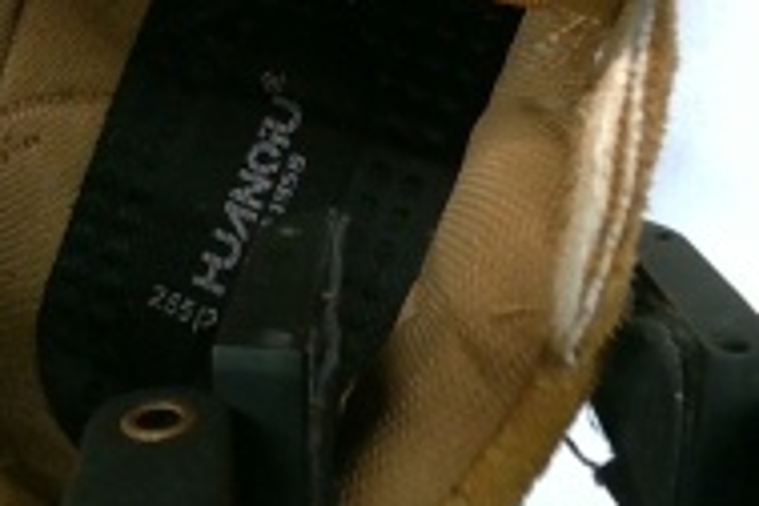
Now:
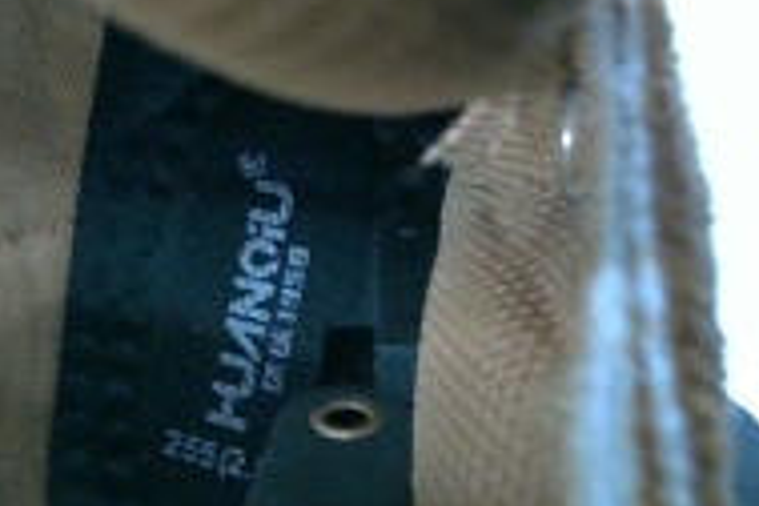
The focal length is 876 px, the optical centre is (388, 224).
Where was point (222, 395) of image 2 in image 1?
[209, 264]
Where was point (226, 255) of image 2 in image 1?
[236, 150]
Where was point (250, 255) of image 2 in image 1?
[257, 154]
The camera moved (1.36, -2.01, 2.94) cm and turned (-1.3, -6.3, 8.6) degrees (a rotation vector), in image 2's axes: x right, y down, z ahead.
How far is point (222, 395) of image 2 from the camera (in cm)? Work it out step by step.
In image 1: (209, 264)
Lens distortion: small
Corrected for the turn = (209, 264) rotated by (1.3, 6.3, -8.6) degrees = (314, 262)
Disparity in y = 262 − 395 = -133 px
Pixels from centre = 262 − 224 = 38 px
Depth = (focal length × move down − pixels from centre × move ahead) / disparity = (876 × (-2.01) − 38 × 2.94) / (-133) = (-1760.76 − 111.72) / (-133) = -1872.48 / (-133) = 14.1 cm
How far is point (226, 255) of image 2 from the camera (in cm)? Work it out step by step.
In image 1: (236, 150)
Lens distortion: small
Corrected for the turn = (236, 150) rotated by (1.3, 6.3, -8.6) degrees = (323, 147)
Disparity in y = 147 − 255 = -108 px
Pixels from centre = 147 − 224 = -77 px
Depth = (focal length × move down − pixels from centre × move ahead) / disparity = (876 × (-2.01) − (-77) × 2.94) / (-108) = (-1760.76 − (-226.38)) / (-108) = -1534.38 / (-108) = 14.2 cm
